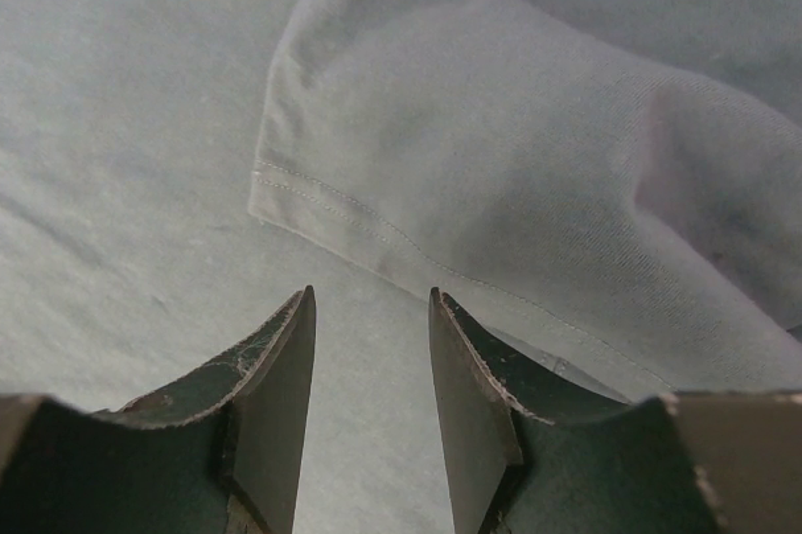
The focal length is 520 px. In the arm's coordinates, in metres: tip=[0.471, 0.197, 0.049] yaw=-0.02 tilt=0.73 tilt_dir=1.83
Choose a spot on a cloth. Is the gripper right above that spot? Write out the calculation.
Cloth: at (530, 115)
Spot straight below the gripper: (394, 278)
Gap right in the image: about 0.043 m
Gap up in the image: about 0.054 m
Image right, in the arm's axes = (cos(yaw), sin(yaw)) = (cos(-0.02), sin(-0.02)) = (1.000, -0.020)
Image up, in the arm's axes = (-sin(yaw), cos(yaw)) = (0.020, 1.000)
Move = gap right * image right + gap up * image up = 0.043 * (1.000, -0.020) + 0.054 * (0.020, 1.000) = (0.044, 0.053) m
New position = tip + move = (0.471, 0.197) + (0.044, 0.053) = (0.515, 0.250) m
Length of the move = sqrt(0.044^2 + 0.053^2) = 0.069 m
Lined up (within 0.02 m)? 0.069 >= 0.02, so no
